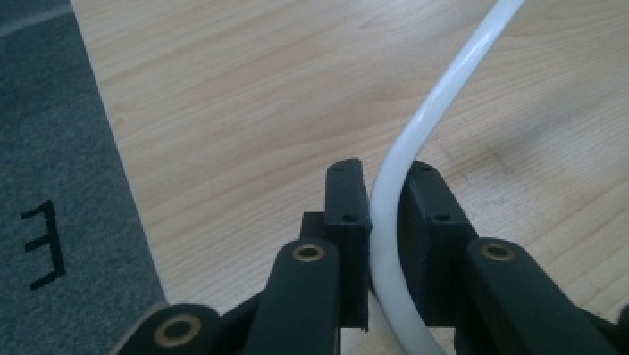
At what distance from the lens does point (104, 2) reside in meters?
0.279

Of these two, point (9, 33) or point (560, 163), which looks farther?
point (9, 33)

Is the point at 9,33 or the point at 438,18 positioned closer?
the point at 438,18

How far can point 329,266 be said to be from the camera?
69 mm

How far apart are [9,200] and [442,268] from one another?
1120 mm

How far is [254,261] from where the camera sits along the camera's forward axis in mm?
180

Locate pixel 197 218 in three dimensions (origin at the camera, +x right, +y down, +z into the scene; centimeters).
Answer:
(-5.7, 2.0, 19.3)

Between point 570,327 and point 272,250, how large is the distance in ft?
0.467

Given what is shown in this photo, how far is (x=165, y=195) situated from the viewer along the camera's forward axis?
0.201 m

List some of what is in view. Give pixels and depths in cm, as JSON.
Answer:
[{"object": "handle", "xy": [385, 216], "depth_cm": 8.8}]

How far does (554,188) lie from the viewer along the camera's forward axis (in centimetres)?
17.9

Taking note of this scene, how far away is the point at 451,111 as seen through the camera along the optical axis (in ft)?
0.674

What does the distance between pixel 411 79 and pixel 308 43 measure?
0.069m

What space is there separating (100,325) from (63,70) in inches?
28.57

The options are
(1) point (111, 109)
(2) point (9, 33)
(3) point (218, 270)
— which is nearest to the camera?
(3) point (218, 270)

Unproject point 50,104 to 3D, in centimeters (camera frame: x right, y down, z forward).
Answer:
(-69.0, -19.3, 105.4)

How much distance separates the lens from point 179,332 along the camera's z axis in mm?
60

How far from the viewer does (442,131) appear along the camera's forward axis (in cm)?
20.1
